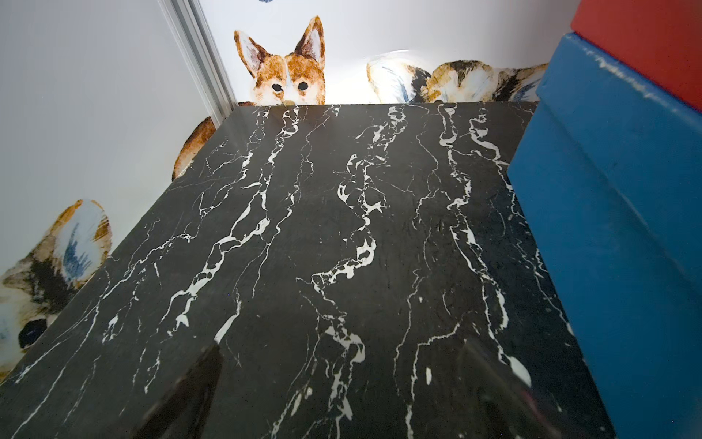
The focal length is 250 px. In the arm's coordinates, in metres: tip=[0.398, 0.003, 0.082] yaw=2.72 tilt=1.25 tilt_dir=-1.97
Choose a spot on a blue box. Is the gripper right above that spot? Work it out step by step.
Blue box: pixel (615, 228)
Going straight down, the gripper lands at: (352, 395)
Gap right in the picture ≈ 0.146 m
Gap up in the picture ≈ 0.056 m
Picture right, in the arm's axes = (cos(yaw), sin(yaw)) = (cos(2.72), sin(2.72)) = (-0.912, 0.409)
Picture up, in the arm's axes = (-sin(yaw), cos(yaw)) = (-0.409, -0.912)
Move = gap right × picture right + gap up × picture up = 0.146 × (-0.912, 0.409) + 0.056 × (-0.409, -0.912) = (-0.156, 0.009) m
New position = tip + move = (0.398, 0.003) + (-0.156, 0.009) = (0.242, 0.012) m
Distance to move = √((-0.156)² + 0.009²) = 0.156 m
Lined up (within 0.02 m)? 0.156 ≥ 0.02, so no
